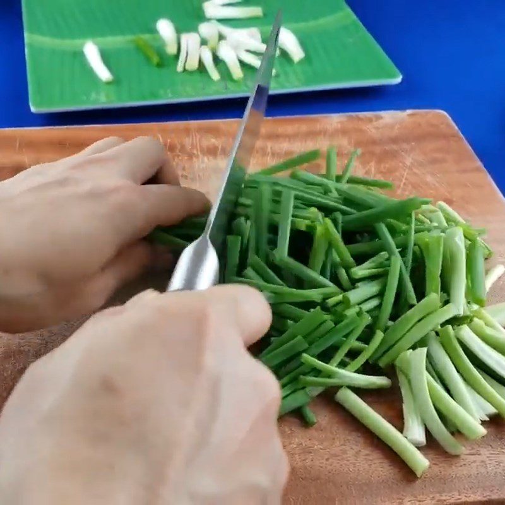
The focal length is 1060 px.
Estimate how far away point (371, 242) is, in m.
0.60
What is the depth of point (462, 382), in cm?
56.2
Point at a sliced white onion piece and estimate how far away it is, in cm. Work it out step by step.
Position in the image: (241, 30)
Edges: (210, 21), (261, 35)
Apparent size = sqrt((261 - 210)**2 + (35 - 21)**2) = 53 px
True size ~ 4.3 cm
Distance = focal length * true size / apparent size = 1060 * 4.3 / 53 = 86.0 cm
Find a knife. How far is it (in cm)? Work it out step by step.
Position in the image: (231, 187)
Edges: (191, 289), (280, 12)
Apparent size = sqrt((280 - 191)**2 + (289 - 12)**2) = 291 px
True size ~ 15.2 cm
Distance = focal length * true size / apparent size = 1060 * 15.2 / 291 = 55.4 cm
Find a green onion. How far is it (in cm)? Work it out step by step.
Position in the image: (427, 403)
Edges: (411, 352), (450, 453)
Apparent size = sqrt((450 - 411)**2 + (453 - 352)**2) = 108 px
True size ~ 5.6 cm
Distance = focal length * true size / apparent size = 1060 * 5.6 / 108 = 55.0 cm
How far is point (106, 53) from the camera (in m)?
0.83
